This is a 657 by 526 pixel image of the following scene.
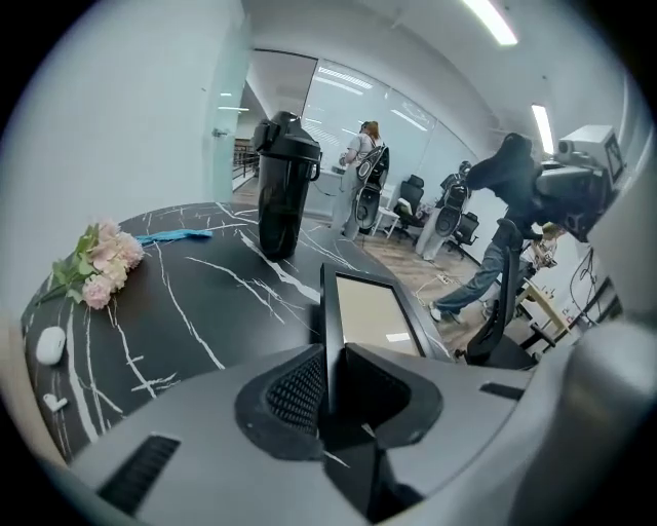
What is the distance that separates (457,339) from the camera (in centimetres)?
108.7

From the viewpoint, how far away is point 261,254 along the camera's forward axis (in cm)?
25.9

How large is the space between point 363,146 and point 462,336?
2.13 metres

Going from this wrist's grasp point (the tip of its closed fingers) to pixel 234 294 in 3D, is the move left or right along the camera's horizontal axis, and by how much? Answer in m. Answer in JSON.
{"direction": "left", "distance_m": 0.133}

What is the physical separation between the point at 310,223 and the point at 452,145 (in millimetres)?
3652

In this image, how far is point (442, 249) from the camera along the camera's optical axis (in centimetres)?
306.6

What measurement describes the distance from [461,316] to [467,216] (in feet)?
9.08

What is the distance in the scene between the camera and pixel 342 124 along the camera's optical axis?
71.05 inches

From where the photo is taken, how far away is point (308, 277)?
24.4 cm

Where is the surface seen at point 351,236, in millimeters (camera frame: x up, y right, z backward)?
(374, 273, -2040)

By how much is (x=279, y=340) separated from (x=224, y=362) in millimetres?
60

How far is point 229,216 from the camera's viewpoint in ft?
1.12

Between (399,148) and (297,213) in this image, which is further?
(399,148)

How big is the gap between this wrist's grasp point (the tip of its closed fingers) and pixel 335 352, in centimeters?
2.1

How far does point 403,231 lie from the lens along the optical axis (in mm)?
2791

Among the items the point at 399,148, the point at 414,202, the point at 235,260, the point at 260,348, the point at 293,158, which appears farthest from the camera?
the point at 414,202

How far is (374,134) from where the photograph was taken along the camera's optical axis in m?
1.32

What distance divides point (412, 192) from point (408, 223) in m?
0.59

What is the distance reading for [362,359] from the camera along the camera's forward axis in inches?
3.52

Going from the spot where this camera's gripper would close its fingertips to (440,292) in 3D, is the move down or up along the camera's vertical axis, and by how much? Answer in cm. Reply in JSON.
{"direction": "down", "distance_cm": 27.9}

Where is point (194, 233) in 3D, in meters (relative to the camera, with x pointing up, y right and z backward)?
(0.059, -0.262, -0.238)

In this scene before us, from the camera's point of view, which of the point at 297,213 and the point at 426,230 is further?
the point at 426,230

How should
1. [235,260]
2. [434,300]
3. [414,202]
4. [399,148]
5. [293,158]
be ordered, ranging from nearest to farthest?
1. [293,158]
2. [235,260]
3. [434,300]
4. [399,148]
5. [414,202]

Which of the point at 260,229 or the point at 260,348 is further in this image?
the point at 260,229

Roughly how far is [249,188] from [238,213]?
135.30 inches

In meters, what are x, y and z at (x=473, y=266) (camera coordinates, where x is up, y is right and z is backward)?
(-0.044, 3.270, -2.815)

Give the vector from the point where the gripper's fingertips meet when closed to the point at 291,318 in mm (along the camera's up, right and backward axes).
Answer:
(-12, -56, -68)
